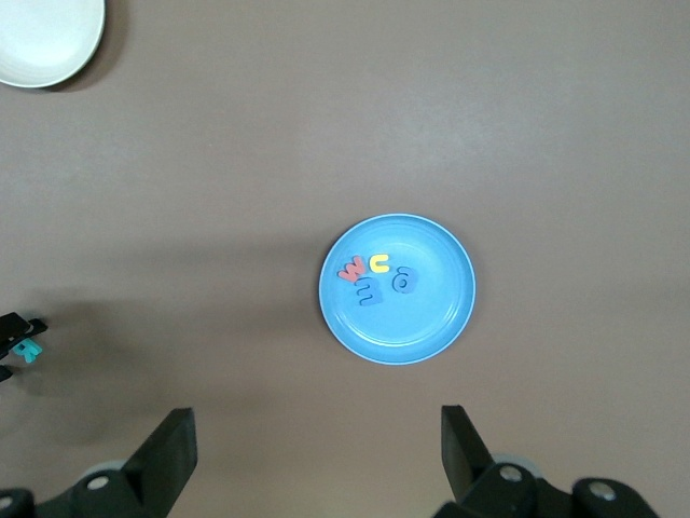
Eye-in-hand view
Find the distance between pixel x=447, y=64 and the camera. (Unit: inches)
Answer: 19.7
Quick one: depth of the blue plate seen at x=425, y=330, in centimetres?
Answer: 55.1
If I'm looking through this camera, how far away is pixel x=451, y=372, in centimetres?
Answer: 57.1
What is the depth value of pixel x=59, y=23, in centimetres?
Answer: 49.8
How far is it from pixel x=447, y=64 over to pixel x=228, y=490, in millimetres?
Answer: 661
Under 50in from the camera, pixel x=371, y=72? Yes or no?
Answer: Yes
